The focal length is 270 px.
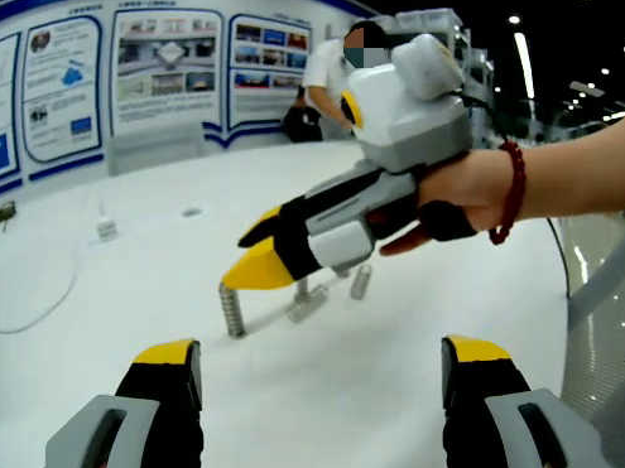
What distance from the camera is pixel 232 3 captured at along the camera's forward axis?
1621 mm

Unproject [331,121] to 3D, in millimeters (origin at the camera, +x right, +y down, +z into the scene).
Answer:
(108, -641, 1433)

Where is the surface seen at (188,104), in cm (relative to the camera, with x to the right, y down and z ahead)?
(-102.4, -104.7, 183.8)

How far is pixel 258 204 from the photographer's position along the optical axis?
523 mm

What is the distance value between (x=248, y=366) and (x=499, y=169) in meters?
0.232

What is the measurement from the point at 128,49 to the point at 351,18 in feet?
8.655

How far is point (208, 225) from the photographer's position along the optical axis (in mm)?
436

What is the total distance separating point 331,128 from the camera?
4.793ft

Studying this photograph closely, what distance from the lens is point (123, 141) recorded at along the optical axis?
32.35 inches

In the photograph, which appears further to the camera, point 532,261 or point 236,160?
point 236,160

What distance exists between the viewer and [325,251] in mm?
145

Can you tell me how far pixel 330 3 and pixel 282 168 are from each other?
9.344 ft

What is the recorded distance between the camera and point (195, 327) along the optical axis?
9.08 inches

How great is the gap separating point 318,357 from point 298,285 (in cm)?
8.0

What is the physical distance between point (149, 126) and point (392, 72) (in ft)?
7.135

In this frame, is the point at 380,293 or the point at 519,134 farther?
the point at 519,134

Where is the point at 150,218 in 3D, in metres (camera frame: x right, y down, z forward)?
(-0.313, -0.025, 0.450)

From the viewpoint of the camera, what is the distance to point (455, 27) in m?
1.588

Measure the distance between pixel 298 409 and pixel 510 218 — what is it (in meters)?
0.196

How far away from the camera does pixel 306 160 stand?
0.922m

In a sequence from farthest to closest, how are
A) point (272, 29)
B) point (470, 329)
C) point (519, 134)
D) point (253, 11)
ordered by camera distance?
point (519, 134) > point (272, 29) > point (253, 11) > point (470, 329)

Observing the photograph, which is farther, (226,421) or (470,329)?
(470,329)

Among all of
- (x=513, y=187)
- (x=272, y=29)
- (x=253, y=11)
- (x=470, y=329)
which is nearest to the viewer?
(x=513, y=187)
